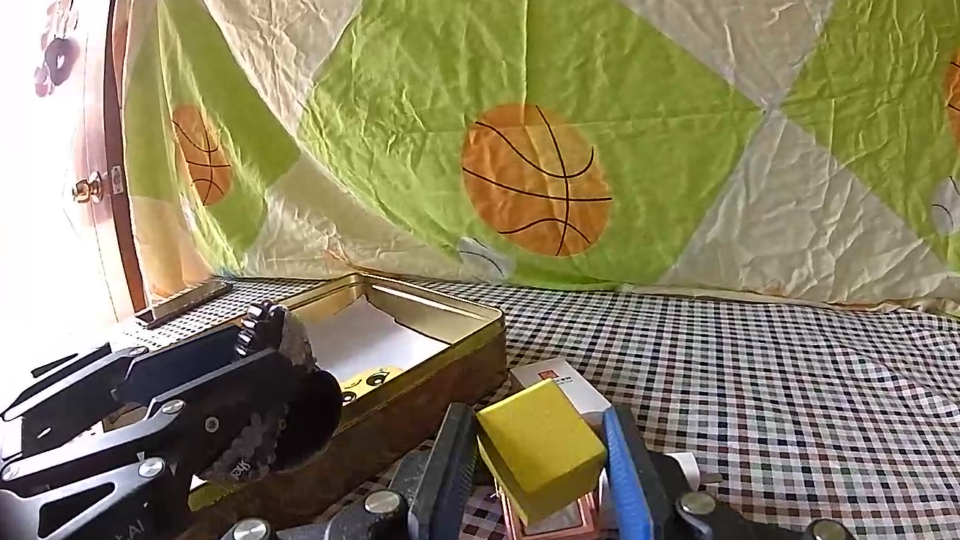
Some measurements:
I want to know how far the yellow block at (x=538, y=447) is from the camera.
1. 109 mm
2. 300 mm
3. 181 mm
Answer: 1
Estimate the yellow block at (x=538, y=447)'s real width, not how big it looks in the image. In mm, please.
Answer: 27 mm
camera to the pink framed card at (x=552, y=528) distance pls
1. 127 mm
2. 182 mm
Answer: 2
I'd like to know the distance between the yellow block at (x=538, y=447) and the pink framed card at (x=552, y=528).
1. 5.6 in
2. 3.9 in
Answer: 2
